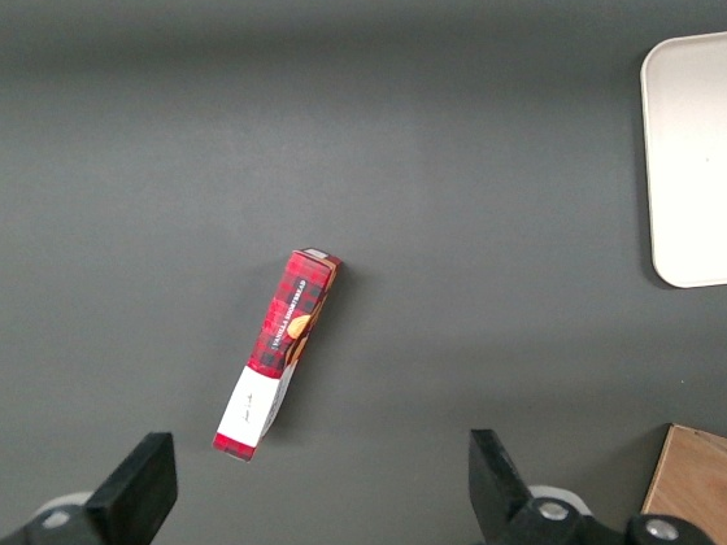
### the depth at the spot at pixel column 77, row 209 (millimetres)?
Estimated at 560 mm.

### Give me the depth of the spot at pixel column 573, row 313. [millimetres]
The depth is 560 mm.

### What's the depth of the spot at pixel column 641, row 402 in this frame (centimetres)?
Maybe 56.6 cm.

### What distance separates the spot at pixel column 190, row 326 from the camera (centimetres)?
The spot at pixel column 190, row 326 sits about 56.9 cm away.

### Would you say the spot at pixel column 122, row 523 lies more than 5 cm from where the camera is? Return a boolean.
True

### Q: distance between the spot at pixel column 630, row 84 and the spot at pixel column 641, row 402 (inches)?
I get 13.7 in.

